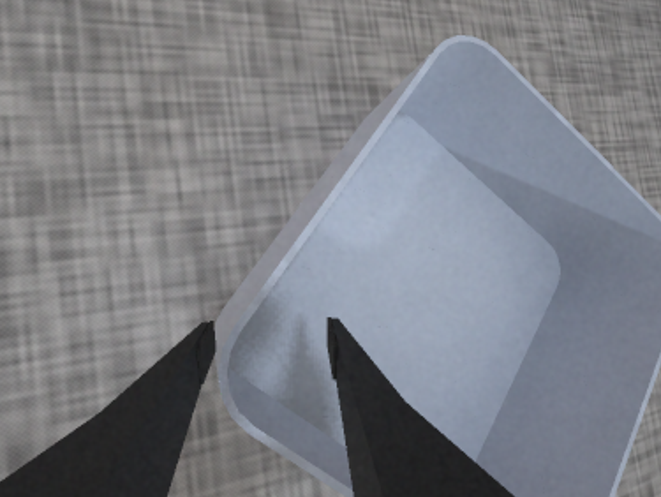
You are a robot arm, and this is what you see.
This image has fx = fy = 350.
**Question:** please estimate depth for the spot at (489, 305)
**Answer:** 27.9 cm

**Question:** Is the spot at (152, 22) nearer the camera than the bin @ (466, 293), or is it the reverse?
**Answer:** the spot at (152, 22)

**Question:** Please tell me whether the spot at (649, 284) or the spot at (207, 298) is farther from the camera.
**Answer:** the spot at (649, 284)

